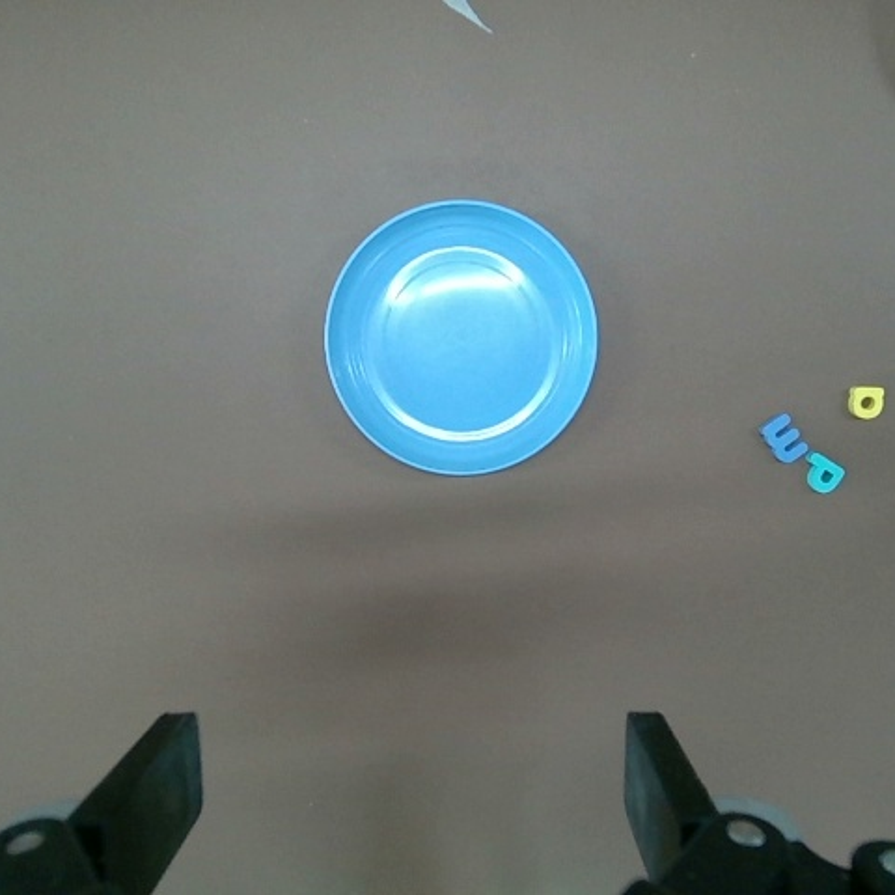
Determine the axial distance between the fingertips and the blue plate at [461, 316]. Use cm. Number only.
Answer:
38.6
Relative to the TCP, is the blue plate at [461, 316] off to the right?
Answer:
yes
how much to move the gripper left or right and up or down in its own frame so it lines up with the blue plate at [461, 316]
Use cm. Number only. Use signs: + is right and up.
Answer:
[1.0, 13.3]
